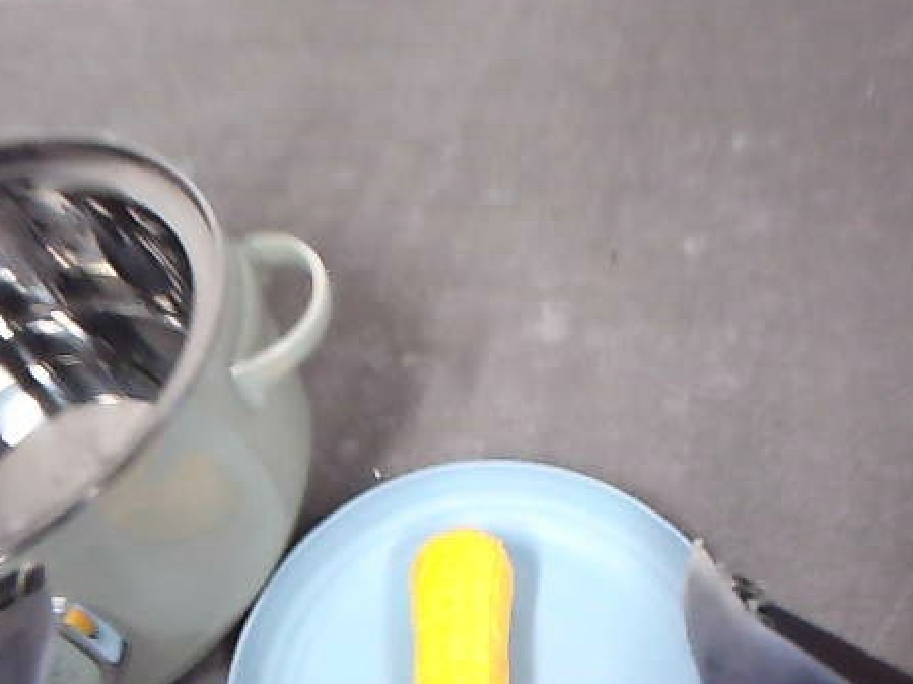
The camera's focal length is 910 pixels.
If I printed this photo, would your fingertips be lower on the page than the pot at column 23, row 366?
yes
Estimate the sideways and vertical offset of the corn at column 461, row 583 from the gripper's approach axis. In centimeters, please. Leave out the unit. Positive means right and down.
3.4, 11.7
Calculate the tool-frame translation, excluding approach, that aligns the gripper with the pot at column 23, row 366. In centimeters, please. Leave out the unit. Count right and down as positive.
-17.7, 7.3
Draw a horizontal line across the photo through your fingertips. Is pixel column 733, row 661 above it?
no
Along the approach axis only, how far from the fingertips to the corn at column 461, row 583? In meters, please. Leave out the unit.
0.190
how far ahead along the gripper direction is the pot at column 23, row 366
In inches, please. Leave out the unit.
12.8
